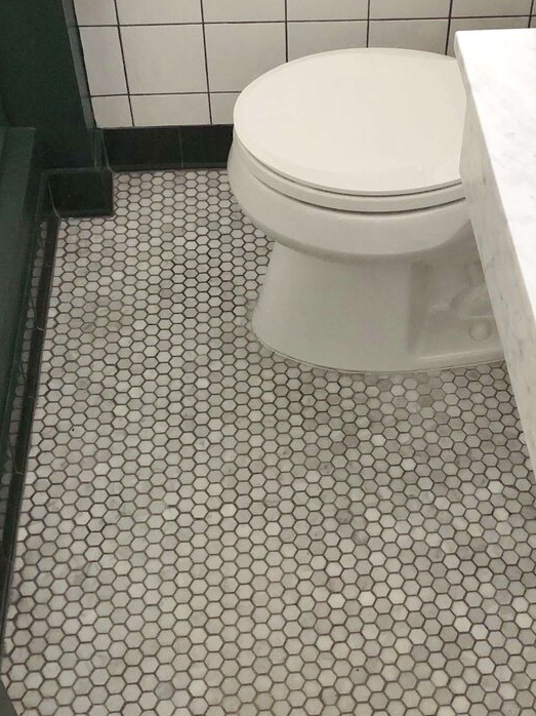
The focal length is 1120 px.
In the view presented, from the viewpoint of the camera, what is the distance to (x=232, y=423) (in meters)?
1.75

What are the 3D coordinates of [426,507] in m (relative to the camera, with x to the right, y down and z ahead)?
(0.23, 0.22, 1.63)

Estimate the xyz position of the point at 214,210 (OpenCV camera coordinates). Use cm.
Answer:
(-10, -28, 210)

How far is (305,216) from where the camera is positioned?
155 cm

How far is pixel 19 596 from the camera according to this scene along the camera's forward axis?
156cm

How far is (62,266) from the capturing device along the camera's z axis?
201 cm

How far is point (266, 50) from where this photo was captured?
6.54 ft

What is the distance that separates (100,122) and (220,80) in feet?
0.80

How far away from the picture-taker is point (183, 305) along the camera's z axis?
6.34ft

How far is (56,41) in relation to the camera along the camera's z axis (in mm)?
1845

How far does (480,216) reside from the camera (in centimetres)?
95

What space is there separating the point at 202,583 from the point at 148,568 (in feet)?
0.26

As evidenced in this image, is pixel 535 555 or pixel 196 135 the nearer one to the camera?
pixel 535 555

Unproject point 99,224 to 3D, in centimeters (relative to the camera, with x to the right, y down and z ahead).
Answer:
(-31, -25, 209)

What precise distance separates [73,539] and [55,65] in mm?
788

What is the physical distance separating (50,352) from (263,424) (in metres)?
0.39

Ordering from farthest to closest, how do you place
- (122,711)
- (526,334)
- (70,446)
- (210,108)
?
(210,108) > (70,446) > (122,711) > (526,334)

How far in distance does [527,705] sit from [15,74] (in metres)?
1.27

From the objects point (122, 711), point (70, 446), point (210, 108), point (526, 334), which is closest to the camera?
point (526, 334)

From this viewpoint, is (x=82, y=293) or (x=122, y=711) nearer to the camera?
(x=122, y=711)

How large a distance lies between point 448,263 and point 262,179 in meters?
0.36

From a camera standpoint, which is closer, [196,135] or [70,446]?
[70,446]

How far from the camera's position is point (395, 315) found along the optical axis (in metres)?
1.74
